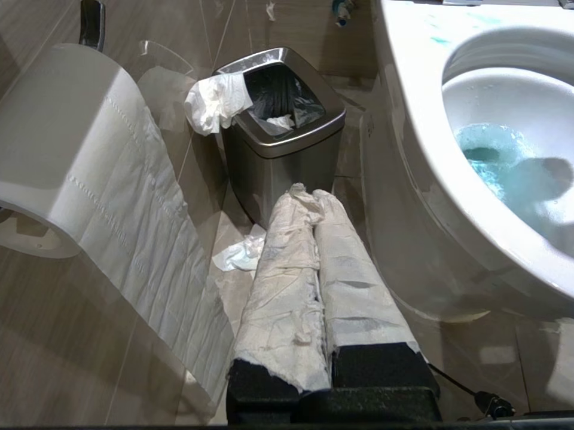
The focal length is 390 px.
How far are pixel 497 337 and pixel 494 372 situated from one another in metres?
0.070

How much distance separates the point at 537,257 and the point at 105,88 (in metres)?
0.399

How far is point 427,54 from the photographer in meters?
0.551

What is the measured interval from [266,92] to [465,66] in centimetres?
35.9

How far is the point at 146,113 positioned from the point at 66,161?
0.232 ft

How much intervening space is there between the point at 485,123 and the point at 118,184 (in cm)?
62.9

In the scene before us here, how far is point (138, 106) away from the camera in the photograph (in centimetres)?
24.5

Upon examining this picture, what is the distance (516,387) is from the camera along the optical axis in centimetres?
70.6

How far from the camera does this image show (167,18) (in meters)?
0.501

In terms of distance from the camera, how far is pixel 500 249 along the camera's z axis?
0.388 m

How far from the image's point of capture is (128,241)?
25.8 centimetres

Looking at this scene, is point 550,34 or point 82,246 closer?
point 82,246

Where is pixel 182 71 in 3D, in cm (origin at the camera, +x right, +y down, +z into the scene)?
(-15.8, -21.7, 58.0)

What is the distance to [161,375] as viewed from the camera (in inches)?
24.12

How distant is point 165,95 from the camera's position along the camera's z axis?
532 mm

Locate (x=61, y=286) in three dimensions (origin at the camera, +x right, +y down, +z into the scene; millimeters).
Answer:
(-213, 68, 355)

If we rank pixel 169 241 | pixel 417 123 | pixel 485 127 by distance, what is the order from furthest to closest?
pixel 485 127
pixel 417 123
pixel 169 241

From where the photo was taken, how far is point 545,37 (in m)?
0.577

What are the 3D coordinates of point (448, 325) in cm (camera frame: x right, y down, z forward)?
(31.8, 21.8, 76.7)

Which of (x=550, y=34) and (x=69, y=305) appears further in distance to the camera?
(x=550, y=34)

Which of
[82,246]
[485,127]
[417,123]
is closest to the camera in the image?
[82,246]

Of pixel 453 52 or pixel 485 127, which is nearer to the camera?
pixel 453 52

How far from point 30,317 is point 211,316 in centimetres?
20.0
